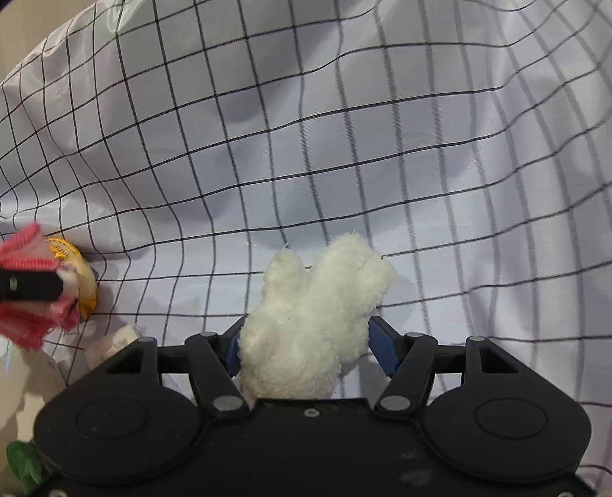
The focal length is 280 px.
What distance is the spot at pixel [545, 330] from the camera at? Round it. Answer in a sentence.

The camera is separated from the spot at pixel [545, 330] by 13 centimetres.

what depth is the fluffy white plush toy at [321, 291] at
Round it. Answer in a sentence.

Relative to the camera, the fluffy white plush toy at [321, 291] sits at a depth of 12 centimetres.

depth of the spot at pixel [412, 256]
Round it. Answer in a sentence.

From where the picture was taken, the spot at pixel [412, 256] is about 21 centimetres away.

Tell me if the spot at pixel [358, 146] is beyond 8 centimetres from the camera. True or false?

True.

